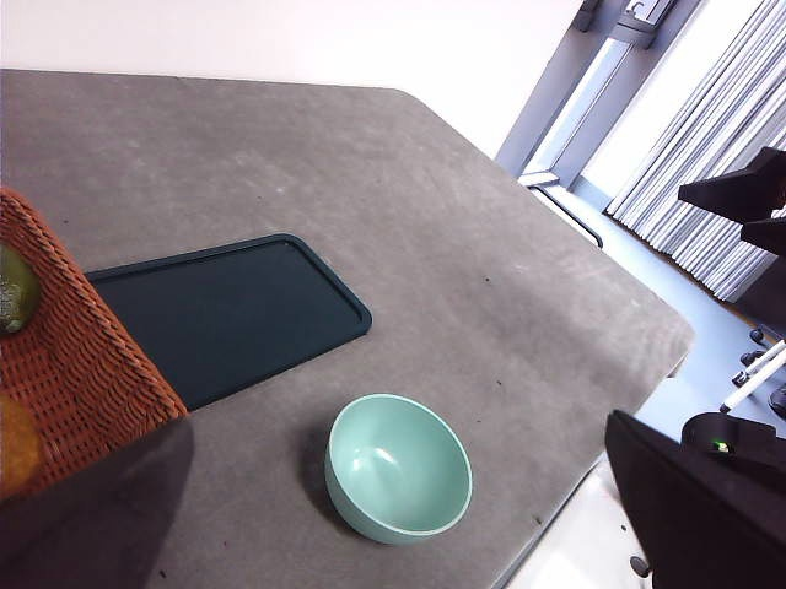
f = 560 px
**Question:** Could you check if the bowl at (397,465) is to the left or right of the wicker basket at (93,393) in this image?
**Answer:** Right.

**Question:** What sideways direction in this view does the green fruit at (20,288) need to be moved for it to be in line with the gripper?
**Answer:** Right.

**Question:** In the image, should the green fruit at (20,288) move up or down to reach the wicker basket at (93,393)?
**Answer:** Down.

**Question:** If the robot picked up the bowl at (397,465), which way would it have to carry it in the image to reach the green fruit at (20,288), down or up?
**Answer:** Up.

